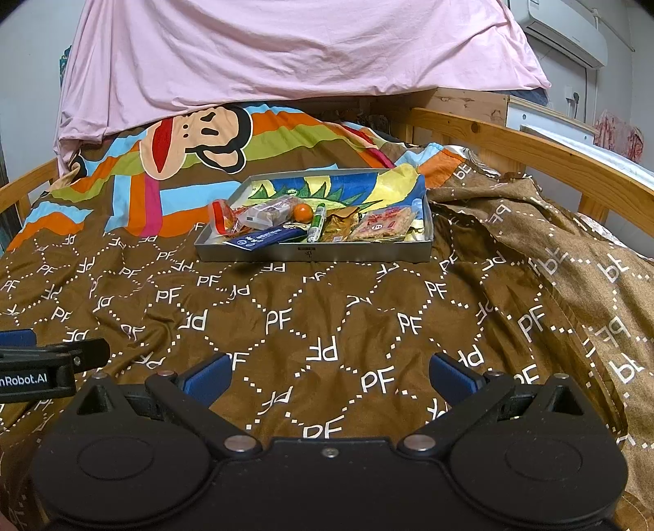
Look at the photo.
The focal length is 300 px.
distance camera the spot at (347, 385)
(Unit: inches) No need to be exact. The spot at (347, 385) sits about 10 inches away.
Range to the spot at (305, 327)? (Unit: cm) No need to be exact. Roughly 31 centimetres.
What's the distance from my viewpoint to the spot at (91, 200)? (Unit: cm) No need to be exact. Close to 52 centimetres.
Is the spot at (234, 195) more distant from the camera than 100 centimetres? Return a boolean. false
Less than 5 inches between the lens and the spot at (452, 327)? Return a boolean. false
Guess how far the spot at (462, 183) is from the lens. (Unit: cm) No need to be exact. Depth: 48 centimetres.
